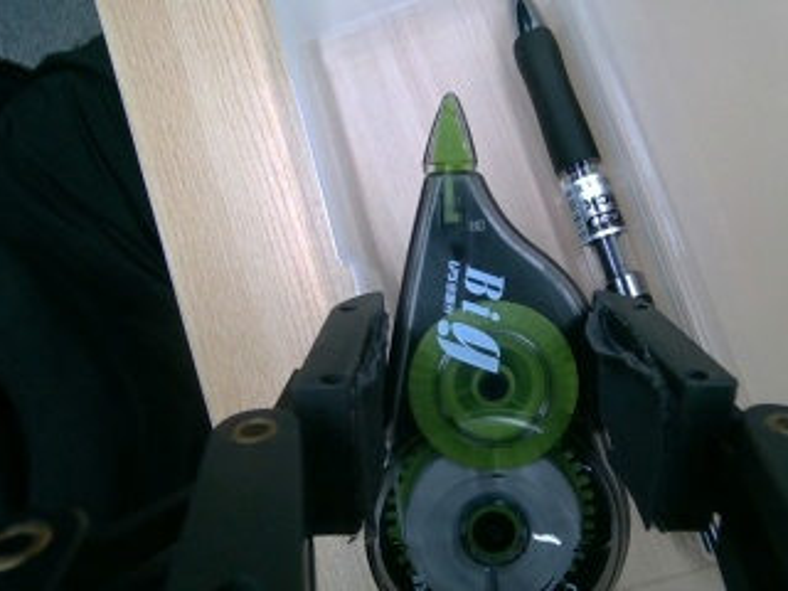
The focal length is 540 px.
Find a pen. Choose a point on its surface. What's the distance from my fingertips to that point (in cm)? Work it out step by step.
Where the fingertips would meet: pixel (484, 326), depth ≈ 11.2 cm
Pen: pixel (587, 188), depth ≈ 13.1 cm
Ahead = object depth − fingertip depth = 13.1 − 11.2 = 1.9 cm
Right of the fingertips ≈ 2.7 cm
Down from the fingertips ≈ -3.3 cm
Distance = √(ahead² + right² + down²) = √(1.9² + 2.7² + (-3.3)²) = 4.7 cm
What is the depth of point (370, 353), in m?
0.08
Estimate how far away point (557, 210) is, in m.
0.14
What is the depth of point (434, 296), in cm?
9.1
